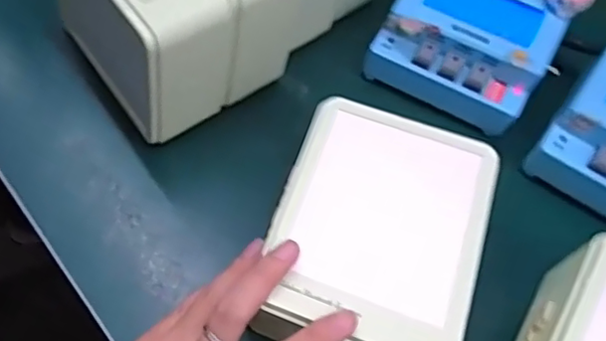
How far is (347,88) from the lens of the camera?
440 mm

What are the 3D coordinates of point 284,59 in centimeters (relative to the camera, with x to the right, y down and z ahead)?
(-1.6, -7.6, 41.1)

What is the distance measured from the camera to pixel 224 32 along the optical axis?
33.5 centimetres

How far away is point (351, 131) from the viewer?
353 millimetres

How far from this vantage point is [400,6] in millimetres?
418

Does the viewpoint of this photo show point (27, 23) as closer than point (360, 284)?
No

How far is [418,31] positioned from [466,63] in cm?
3.7

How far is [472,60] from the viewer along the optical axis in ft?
1.364

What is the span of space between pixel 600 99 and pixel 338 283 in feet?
0.697

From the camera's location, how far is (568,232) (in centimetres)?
40.4

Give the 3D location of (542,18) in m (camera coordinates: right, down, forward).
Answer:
(0.152, -0.099, 0.434)

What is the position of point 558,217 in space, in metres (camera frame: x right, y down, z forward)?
(0.155, 0.031, 0.409)

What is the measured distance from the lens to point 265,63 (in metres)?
0.395

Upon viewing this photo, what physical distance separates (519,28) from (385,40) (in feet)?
0.275

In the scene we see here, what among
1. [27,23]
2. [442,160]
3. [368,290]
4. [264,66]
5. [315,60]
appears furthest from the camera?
[27,23]

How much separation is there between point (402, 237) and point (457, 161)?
0.059 meters

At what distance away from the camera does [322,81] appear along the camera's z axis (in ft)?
1.430

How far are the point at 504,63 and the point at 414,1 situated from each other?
70 mm

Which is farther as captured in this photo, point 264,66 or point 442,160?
point 264,66

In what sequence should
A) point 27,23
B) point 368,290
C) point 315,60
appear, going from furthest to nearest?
point 27,23
point 315,60
point 368,290

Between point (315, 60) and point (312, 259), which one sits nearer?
point (312, 259)

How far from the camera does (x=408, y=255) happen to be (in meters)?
0.321

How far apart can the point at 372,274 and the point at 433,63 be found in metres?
0.171
